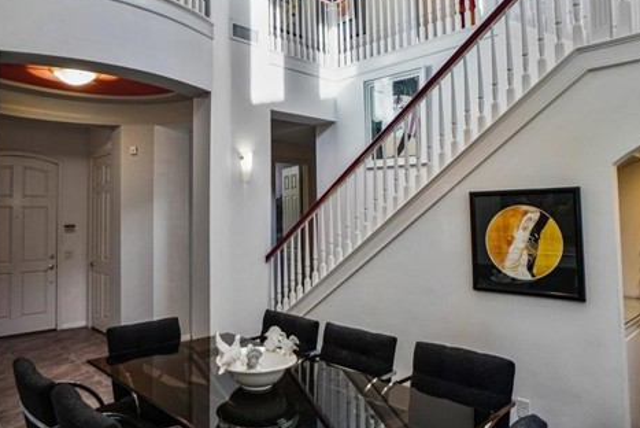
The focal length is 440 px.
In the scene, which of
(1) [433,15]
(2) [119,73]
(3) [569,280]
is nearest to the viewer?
(3) [569,280]

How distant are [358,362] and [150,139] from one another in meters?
4.02

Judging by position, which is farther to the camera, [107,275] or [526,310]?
[107,275]

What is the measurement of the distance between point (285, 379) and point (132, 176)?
3.90 meters

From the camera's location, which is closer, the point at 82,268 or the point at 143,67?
the point at 143,67

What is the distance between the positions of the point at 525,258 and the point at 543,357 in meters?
0.61

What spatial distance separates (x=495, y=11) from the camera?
310 cm

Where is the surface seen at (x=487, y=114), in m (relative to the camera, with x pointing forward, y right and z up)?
(3.18, 1.16, 0.70)

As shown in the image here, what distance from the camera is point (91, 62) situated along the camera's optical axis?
317 cm

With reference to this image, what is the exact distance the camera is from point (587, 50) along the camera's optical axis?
2.73 meters

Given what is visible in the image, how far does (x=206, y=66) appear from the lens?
13.2ft

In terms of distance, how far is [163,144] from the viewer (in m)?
5.45

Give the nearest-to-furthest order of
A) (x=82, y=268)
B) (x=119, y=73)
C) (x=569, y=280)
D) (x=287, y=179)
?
(x=569, y=280) → (x=119, y=73) → (x=82, y=268) → (x=287, y=179)

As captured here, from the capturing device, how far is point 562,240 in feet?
9.21

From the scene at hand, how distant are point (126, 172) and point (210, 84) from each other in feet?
6.45

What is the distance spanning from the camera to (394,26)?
5143mm

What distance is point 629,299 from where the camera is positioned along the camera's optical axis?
3.46 meters

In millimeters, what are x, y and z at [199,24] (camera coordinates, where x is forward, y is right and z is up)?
(3945, -1136, 1783)

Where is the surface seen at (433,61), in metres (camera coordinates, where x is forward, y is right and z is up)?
(4.86, 1.22, 1.67)

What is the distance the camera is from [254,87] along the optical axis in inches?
177

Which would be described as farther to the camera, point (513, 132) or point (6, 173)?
point (6, 173)

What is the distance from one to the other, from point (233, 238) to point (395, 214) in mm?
1658

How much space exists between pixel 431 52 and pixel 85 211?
509 cm
